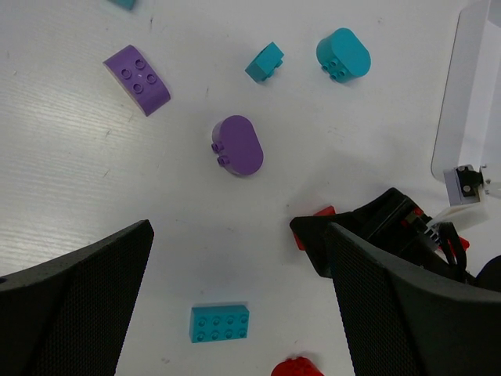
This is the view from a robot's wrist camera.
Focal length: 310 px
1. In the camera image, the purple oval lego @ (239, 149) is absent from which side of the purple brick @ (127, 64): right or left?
Left.
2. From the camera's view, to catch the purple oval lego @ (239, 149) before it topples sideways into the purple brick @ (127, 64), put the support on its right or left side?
Left.
